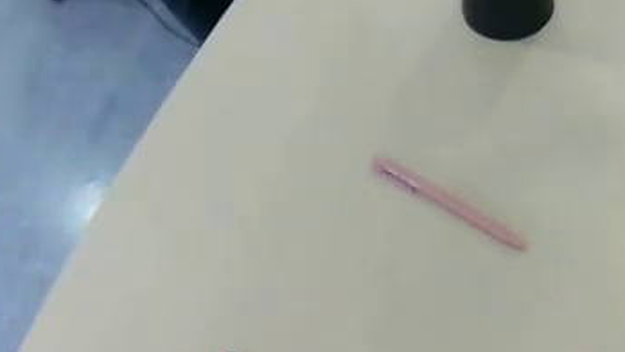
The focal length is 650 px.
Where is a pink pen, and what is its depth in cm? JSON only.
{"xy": [383, 164], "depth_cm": 52.4}
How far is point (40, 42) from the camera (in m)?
2.152
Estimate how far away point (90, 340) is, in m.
0.536
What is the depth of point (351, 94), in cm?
56.1
